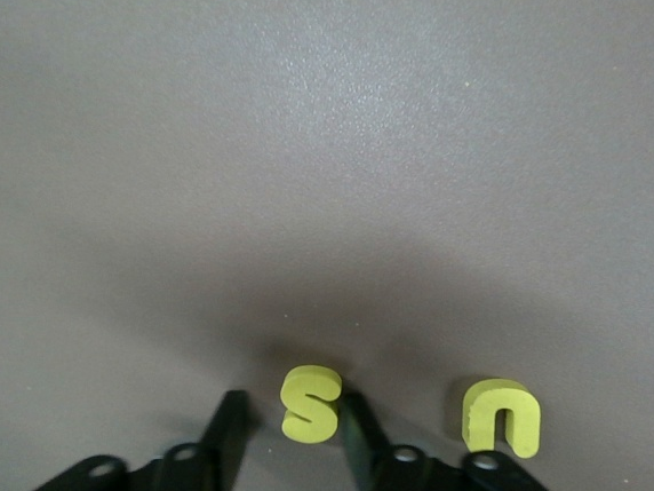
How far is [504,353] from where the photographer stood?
0.149 m

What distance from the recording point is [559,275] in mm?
145

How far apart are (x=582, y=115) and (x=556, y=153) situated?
14 millimetres

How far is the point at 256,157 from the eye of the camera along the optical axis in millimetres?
145

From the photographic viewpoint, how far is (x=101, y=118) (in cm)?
14.6

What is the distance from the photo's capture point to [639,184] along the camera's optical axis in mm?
141

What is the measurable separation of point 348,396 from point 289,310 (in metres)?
0.036

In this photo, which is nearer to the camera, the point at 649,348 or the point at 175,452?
the point at 175,452

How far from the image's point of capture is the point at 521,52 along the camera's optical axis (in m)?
0.138

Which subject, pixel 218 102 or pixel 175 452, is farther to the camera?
pixel 218 102

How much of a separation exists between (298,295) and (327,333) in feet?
0.053

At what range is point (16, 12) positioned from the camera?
14.3cm

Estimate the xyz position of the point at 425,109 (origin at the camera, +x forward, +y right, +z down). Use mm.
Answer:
(141, 31, -43)

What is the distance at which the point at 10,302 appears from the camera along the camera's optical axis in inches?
6.08

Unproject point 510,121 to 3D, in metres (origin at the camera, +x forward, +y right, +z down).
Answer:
(0.140, 0.058, -0.039)

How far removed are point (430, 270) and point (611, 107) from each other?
76 millimetres

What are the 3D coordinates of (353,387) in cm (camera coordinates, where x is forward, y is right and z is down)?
(15.2, 0.9, 4.9)

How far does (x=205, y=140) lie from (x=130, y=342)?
0.075 metres

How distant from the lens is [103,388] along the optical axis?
6.16 inches

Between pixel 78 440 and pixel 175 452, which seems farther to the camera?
pixel 78 440

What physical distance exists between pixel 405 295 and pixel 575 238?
0.058 m
